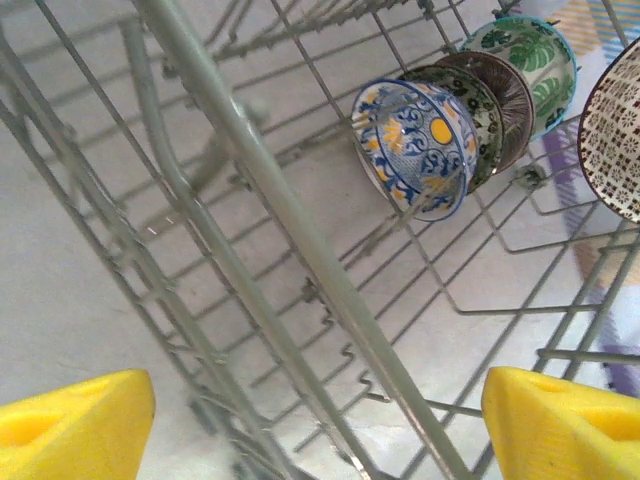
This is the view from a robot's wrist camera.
1. Shift the hand to face the beige brown-lattice ceramic bowl at <610, 122>: how much over and up or down? Roughly is fine.
7 inches right, 1 inch up.
2. 10 inches forward along the gripper axis — would that still leave it short of the beige brown-lattice ceramic bowl at <610, 122>? Return a boolean.
False
